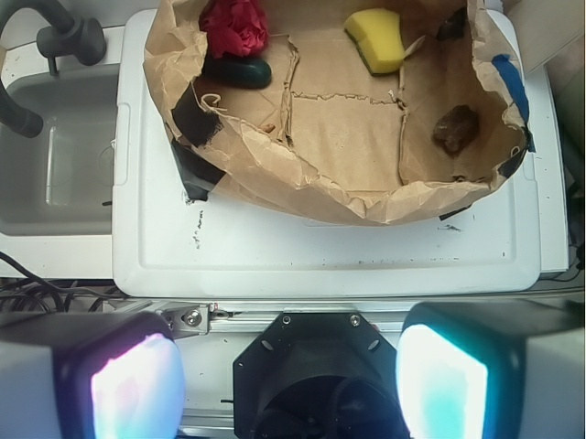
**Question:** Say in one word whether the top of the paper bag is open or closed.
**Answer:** Open

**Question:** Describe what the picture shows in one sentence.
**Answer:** A brown paper bag holding a few small items, including a yellow one and a crumpled red one, sits on a white surface beside a grey sink, with parts of a gripper at the bottom of the view.

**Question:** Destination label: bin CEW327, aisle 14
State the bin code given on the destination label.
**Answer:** The bin code on the label is CEW327.

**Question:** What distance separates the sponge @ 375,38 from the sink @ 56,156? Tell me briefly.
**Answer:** That's roughly 40.8 cm.

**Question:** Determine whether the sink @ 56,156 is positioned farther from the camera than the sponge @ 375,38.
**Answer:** Yes.

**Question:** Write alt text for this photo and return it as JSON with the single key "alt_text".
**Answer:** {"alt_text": "View from above of a brown paper bag with a few small objects inside, on a white surface next to a grey sink with a dark faucet."}

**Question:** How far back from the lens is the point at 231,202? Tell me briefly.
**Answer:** Approximately 27.9 cm.

